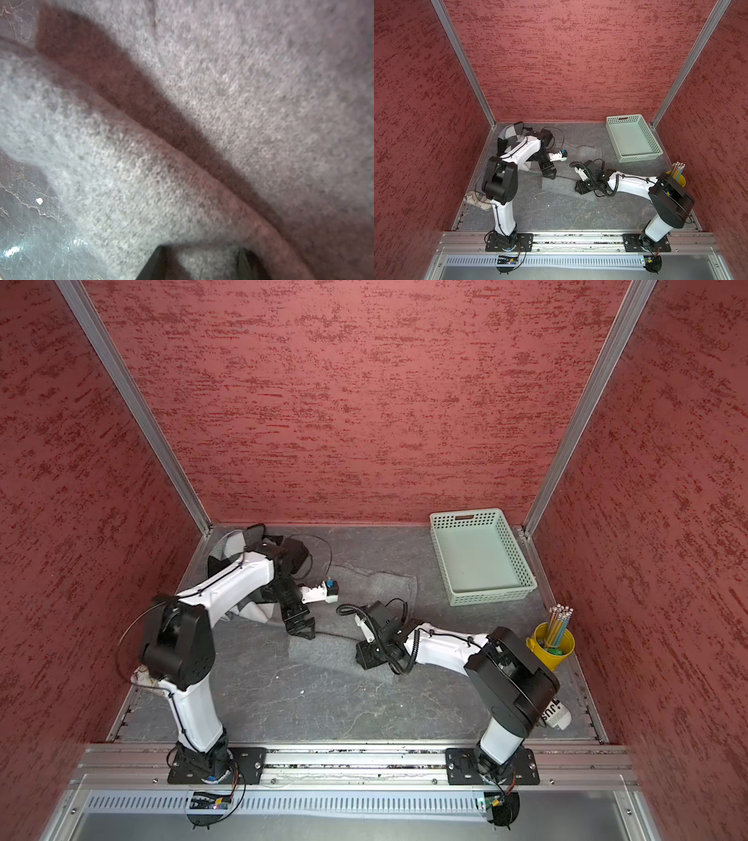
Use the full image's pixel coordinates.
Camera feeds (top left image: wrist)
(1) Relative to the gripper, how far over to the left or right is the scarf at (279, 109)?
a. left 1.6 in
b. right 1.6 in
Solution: b.
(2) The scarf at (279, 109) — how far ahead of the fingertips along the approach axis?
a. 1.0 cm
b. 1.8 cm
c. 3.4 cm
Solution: c.
